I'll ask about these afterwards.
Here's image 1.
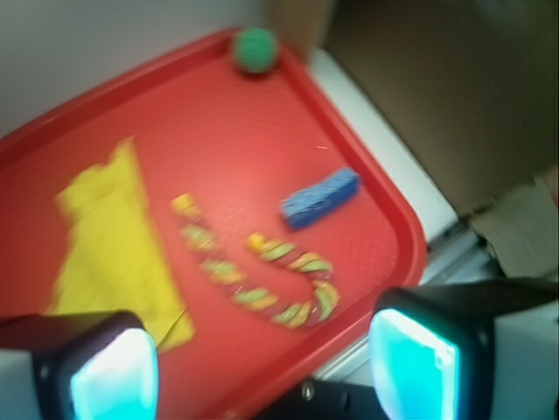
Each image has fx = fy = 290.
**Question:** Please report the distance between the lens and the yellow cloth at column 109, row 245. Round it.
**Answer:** The yellow cloth at column 109, row 245 sits about 0.23 m away.

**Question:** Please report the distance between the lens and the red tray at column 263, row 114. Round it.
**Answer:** The depth is 0.29 m.

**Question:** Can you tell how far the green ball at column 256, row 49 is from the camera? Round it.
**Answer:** Approximately 0.28 m.

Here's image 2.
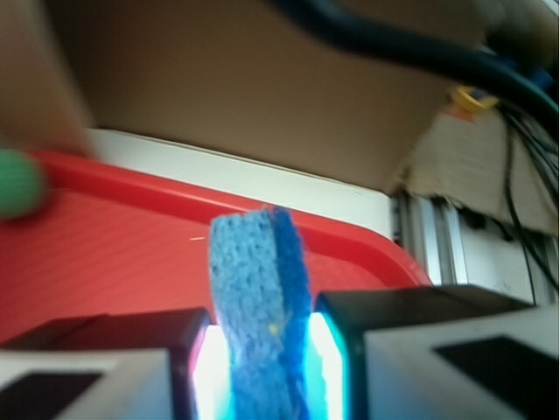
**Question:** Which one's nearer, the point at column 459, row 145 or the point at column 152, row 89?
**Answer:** Should be the point at column 152, row 89.

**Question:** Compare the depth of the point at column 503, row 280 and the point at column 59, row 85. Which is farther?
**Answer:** I'd go with the point at column 503, row 280.

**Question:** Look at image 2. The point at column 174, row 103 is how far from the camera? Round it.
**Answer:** I'd say 0.20 m.

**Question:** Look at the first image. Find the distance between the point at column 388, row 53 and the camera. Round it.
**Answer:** Roughly 0.26 m.

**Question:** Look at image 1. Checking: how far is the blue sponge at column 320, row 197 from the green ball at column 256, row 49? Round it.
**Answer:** Around 0.16 m, point to point.

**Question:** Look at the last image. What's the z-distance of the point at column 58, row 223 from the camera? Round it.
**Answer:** Somewhere near 0.18 m.

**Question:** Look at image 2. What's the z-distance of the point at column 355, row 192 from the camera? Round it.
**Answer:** Depth: 0.22 m.

